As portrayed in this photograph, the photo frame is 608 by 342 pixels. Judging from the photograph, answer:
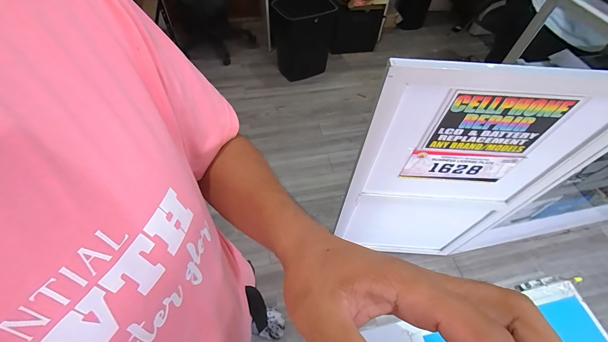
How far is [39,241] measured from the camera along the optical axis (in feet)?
0.442

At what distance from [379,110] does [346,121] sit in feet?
4.218

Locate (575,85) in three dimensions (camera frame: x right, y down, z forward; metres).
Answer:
(0.544, -0.172, 0.552)

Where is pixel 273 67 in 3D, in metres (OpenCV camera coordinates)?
(-0.243, -0.814, 2.158)

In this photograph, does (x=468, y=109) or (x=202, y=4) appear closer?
(x=468, y=109)

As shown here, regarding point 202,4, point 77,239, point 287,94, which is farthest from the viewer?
point 287,94

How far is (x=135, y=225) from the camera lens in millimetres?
175

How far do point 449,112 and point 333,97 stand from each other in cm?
146.7

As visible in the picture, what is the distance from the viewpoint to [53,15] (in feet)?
0.538

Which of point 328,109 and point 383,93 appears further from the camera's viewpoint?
point 328,109

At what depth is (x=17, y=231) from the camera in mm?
128

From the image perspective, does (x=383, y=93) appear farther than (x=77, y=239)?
Yes

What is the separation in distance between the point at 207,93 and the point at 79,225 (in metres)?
0.208

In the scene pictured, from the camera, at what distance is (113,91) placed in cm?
18.3

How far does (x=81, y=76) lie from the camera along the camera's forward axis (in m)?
0.168

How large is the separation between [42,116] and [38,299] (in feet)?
0.306

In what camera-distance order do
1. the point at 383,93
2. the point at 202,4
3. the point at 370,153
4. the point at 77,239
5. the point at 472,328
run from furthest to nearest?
1. the point at 202,4
2. the point at 370,153
3. the point at 383,93
4. the point at 77,239
5. the point at 472,328

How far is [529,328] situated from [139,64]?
287mm

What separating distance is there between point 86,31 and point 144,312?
18.7cm

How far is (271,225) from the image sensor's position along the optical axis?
0.234m

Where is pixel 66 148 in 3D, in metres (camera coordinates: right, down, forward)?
(-0.131, -0.012, 0.151)

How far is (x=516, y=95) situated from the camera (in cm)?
58.1

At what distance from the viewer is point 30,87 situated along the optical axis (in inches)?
5.74
